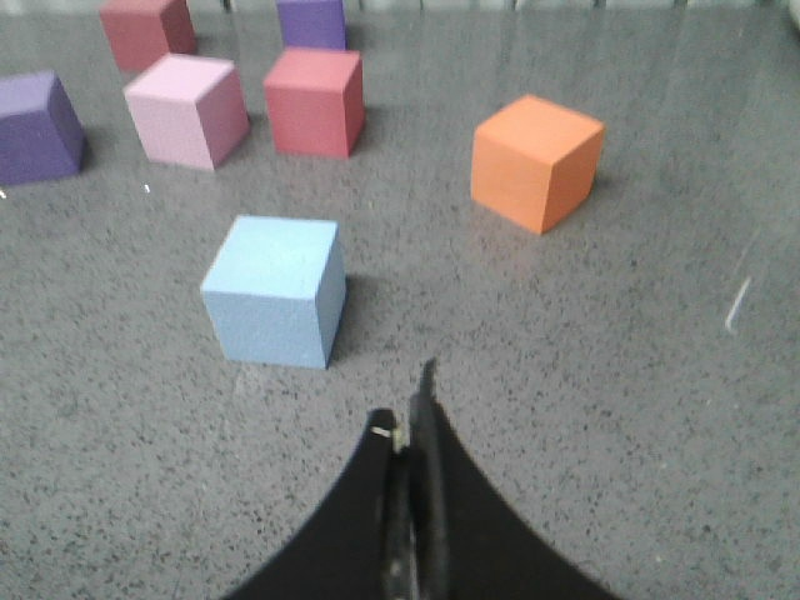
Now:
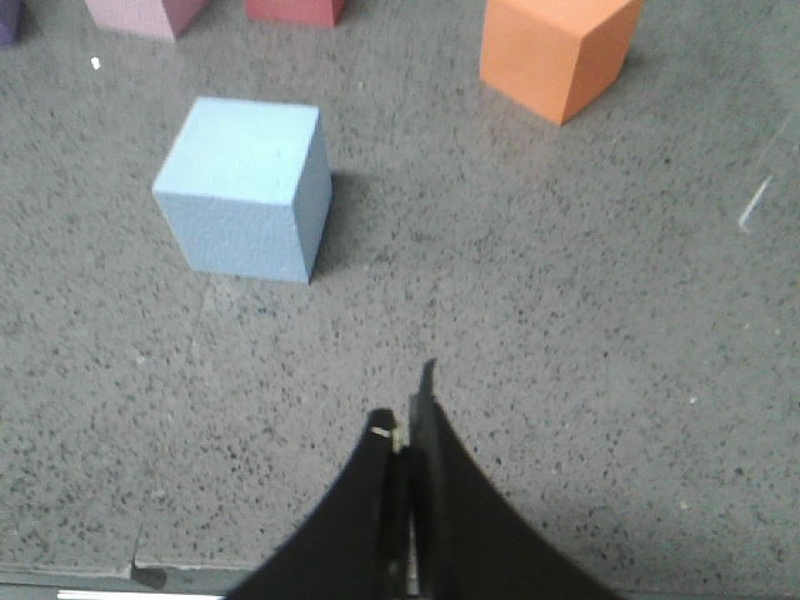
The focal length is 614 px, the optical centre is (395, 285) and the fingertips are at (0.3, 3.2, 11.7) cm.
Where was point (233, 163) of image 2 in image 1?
[266, 267]
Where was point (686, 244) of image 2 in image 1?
[652, 333]
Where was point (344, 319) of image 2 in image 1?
[356, 399]
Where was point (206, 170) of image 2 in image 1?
[244, 273]
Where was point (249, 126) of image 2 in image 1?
[280, 238]
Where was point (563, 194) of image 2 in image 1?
[544, 291]
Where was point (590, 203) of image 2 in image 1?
[568, 299]
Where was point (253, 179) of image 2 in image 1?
[282, 279]
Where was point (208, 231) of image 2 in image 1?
[243, 324]
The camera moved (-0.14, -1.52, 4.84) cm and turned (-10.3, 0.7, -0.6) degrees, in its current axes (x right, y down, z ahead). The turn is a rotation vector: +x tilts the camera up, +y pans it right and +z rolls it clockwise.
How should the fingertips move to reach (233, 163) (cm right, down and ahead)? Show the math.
In image 1: (266, 267)
Lens distortion: small
With the camera's turn undone = (266, 267) rotated by (10.3, -0.7, 0.6) degrees = (256, 153)
Shift in x = 256 - 233 = 23 px
Pixels from centre = 256 - 395 = -139 px
Depth = (focal length * move right - pixels from centre * move ahead) / shift = (614 * (-0.14) - (-139) * 4.84) / 23 = (-85.96 - (-672.76)) / 23 = 586.8 / 23 = 25.5 cm
Right of the camera = (x - centre x) * depth / focal length = (233 - 395) * 25.5 / 614 = -6.7 cm
Down from the camera = (y - centre y) * depth / focal length = (163 - 285) * 25.5 / 614 = -5.1 cm
Offset = (right, down, depth) - fingertips = (-6.7, -5.1, 25.5) - (0.3, 3.2, 11.7) = (-7.0, -8.3, 13.8) cm
Would closing now pinch that exact spot? no
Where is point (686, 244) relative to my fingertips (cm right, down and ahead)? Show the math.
In image 1: (652, 333)
Lens distortion: small
With the camera's turn undone = (652, 333) rotated by (10.3, -0.7, 0.6) degrees = (644, 225)
Shift in x = 644 - 686 = -42 px
Pixels from centre = 644 - 395 = 249 px
Depth = (focal length * move right - pixels from centre * move ahead) / shift = (614 * (-0.14) - 249 * 4.84) / (-42) = (-85.96 - 1205.16) / (-42) = -1291.12 / (-42) = 30.7 cm
Right of the camera ≈ 14.4 cm
Down from the camera ≈ -2.1 cm
Offset = (right, down, depth) - fingertips = (14.4, -2.1, 30.7) - (0.3, 3.2, 11.7) = (14.1, -5.3, 19.0) cm
Would closing now pinch that exact spot? no
